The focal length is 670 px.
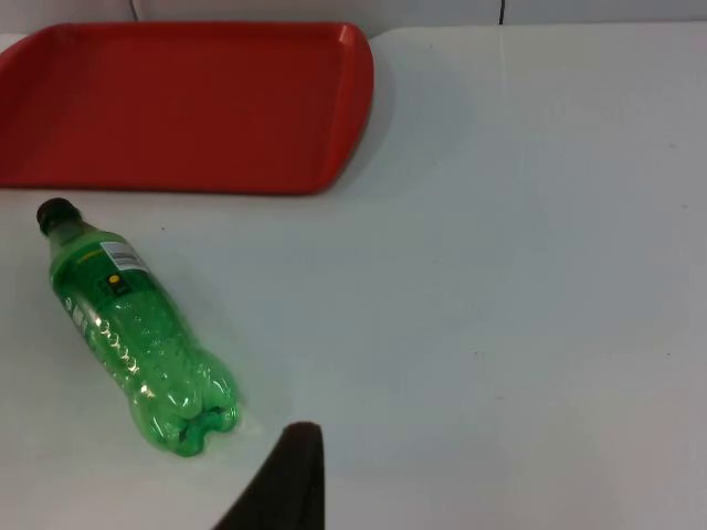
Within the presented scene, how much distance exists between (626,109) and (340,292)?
328mm

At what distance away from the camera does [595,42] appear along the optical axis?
27.15 inches

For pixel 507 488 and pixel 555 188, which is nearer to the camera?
pixel 507 488

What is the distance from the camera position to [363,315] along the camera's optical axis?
0.487 m

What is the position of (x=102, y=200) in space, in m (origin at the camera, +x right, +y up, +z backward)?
(-0.215, 0.072, -0.583)

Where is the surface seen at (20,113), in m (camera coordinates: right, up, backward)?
(-0.323, 0.167, -0.663)

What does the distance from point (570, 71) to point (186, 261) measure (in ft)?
1.357

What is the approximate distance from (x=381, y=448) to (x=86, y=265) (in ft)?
0.754

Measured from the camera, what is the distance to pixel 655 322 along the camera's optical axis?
0.467 meters

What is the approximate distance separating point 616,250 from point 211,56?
0.454 meters

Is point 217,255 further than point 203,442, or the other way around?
point 217,255

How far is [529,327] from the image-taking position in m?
0.471

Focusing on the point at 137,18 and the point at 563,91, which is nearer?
the point at 563,91

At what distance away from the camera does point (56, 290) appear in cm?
46.8

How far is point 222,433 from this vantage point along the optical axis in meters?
0.431

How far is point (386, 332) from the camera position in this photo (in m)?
0.475

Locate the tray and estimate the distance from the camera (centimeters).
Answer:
(182, 105), 65.9 centimeters

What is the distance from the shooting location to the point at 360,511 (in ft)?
1.295
